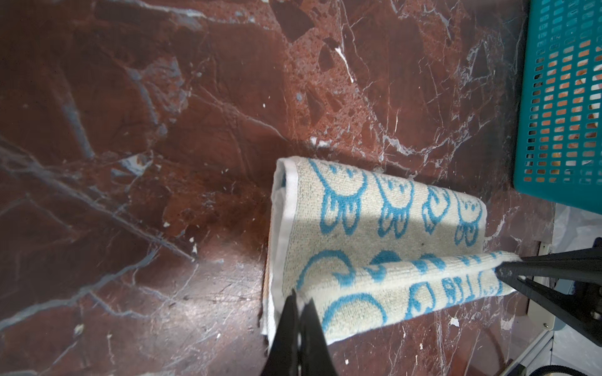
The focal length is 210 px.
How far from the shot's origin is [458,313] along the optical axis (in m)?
0.286

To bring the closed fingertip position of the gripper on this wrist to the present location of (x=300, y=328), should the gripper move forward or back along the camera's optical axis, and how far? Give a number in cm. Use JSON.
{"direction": "back", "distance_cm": 2.1}

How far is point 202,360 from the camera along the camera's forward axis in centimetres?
13.2

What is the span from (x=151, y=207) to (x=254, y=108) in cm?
7.9

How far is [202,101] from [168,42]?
0.031 metres

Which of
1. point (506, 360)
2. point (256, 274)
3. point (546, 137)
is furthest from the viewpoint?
point (506, 360)

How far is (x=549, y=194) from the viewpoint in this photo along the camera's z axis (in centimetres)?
29.3

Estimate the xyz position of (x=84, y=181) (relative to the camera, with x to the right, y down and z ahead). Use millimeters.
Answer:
(-102, -3, 100)

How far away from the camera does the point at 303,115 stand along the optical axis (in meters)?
0.152

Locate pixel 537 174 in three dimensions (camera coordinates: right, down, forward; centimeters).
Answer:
(34.2, -1.7, 30.4)

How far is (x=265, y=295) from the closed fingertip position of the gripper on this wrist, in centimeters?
6.2

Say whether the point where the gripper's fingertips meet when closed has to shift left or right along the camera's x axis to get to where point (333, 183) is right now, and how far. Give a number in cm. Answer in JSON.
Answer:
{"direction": "right", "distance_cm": 2.2}

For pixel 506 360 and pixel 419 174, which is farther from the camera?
pixel 506 360

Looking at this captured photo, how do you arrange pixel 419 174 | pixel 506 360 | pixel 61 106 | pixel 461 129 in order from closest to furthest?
pixel 61 106, pixel 419 174, pixel 461 129, pixel 506 360

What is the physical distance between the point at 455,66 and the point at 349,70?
0.157 metres

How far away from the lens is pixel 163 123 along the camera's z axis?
113 mm

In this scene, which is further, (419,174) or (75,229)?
(419,174)

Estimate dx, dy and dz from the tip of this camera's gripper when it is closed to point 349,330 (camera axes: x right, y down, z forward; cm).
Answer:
(2.7, 2.0, 1.8)

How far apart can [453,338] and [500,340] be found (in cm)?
17.1

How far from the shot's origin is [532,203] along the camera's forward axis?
39.1 centimetres

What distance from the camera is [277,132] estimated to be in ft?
0.471

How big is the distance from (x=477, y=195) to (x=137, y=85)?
1.225 ft

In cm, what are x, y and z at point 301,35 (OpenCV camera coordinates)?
(0.1, -9.8, 14.6)

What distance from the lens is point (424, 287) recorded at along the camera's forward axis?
152 mm

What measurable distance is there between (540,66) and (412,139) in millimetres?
274

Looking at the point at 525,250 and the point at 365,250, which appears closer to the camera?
the point at 365,250

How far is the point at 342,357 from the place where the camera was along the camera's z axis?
189mm
